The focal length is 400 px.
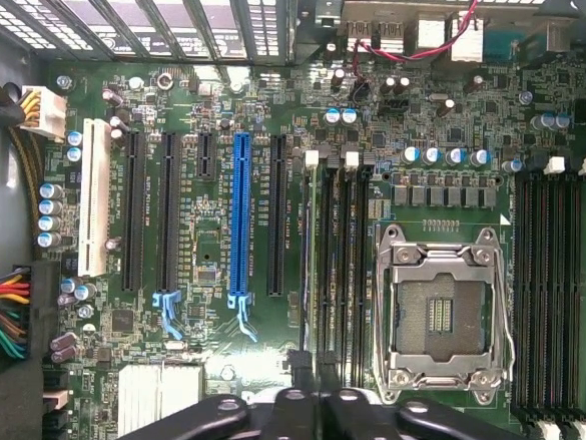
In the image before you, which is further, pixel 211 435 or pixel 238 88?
pixel 238 88

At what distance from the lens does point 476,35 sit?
0.20m

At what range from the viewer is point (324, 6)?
201mm

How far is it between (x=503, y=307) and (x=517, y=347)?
0.03 meters

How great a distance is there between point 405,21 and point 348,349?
0.609ft

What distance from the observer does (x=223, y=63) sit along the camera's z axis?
230 mm

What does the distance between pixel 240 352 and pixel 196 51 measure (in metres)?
0.17

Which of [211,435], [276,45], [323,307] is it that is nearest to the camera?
[211,435]

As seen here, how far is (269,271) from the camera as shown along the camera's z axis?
0.23 meters

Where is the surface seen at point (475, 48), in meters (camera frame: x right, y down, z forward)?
(0.095, -0.089, 0.203)

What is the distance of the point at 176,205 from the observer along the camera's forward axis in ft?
0.74

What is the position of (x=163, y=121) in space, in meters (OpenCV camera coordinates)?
(-0.075, -0.057, 0.229)

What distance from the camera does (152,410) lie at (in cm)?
21.8

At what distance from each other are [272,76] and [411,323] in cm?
16.5

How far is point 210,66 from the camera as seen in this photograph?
0.756 ft

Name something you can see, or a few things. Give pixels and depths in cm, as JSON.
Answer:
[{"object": "socket", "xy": [441, 313], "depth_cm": 22.8}, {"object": "ram", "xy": [311, 253], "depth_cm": 22.7}]

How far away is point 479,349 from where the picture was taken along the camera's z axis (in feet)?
0.75

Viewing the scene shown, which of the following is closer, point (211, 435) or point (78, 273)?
point (211, 435)
